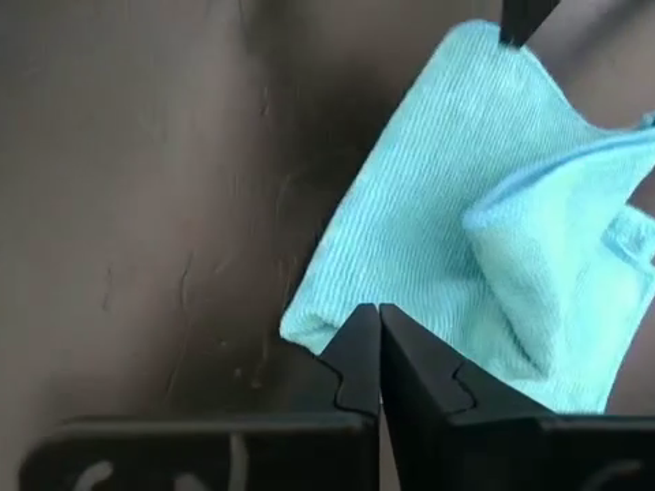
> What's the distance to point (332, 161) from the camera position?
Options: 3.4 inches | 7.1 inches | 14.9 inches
7.1 inches
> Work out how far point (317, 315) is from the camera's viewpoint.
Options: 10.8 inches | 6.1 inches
6.1 inches
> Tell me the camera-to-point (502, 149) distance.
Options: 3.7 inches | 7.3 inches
7.3 inches
